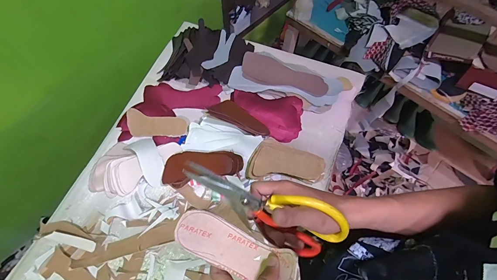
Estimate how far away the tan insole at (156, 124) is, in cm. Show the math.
Edge pixels: (126, 120), (186, 132)
Actual span parallel to the image plane ≈ 16.9 cm
Apparent span = √((186 - 126)² + (132 - 120)²) = 61 px
Focal length ≈ 270 px
Distance = focal length · actual span / apparent span = 270 · 16.9 / 61 = 74.8 cm
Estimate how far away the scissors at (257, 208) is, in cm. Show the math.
Edge pixels: (183, 171), (349, 227)
Actual span parallel to the image plane ≈ 21.9 cm
Apparent span = √((349 - 183)² + (227 - 171)²) = 175 px
Distance = focal length · actual span / apparent span = 270 · 21.9 / 175 = 33.8 cm
